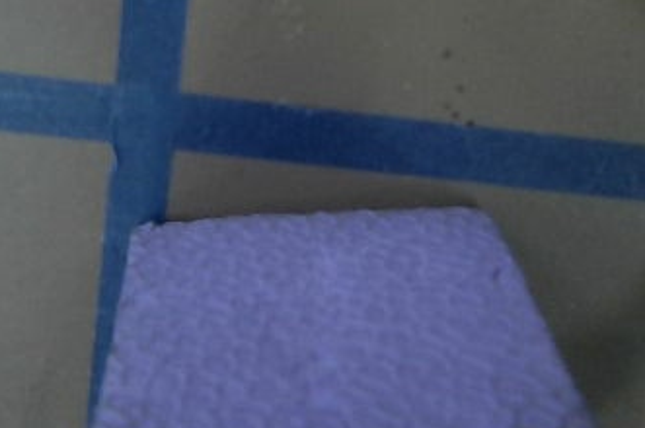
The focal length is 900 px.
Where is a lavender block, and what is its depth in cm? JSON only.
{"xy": [341, 395], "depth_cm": 11.7}
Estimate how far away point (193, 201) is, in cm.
15.6
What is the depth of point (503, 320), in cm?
13.1
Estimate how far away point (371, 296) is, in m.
0.135
